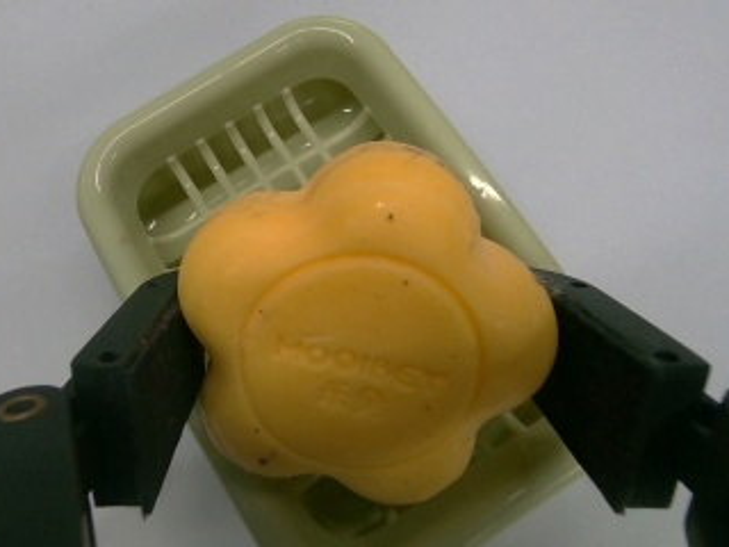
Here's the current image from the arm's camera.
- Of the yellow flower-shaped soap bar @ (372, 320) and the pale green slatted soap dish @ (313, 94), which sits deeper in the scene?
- the pale green slatted soap dish
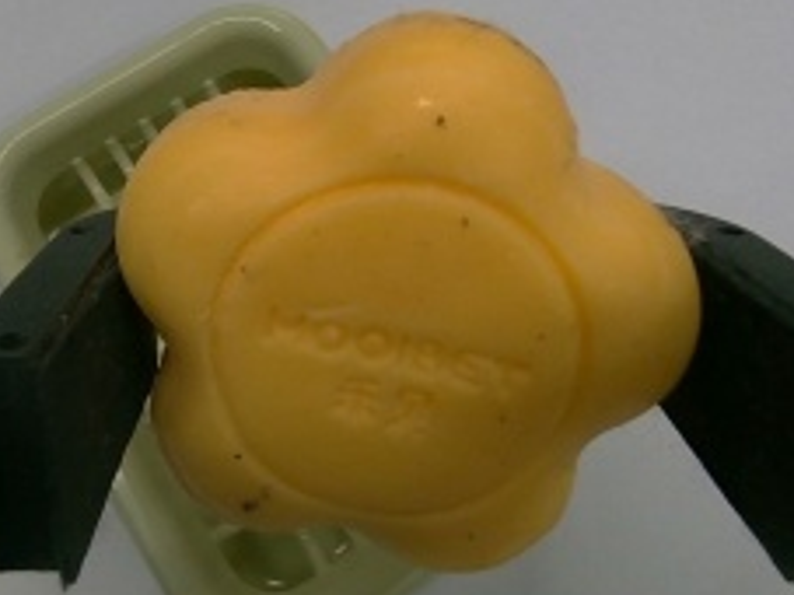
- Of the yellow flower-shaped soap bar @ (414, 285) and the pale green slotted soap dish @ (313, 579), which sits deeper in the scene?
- the pale green slotted soap dish
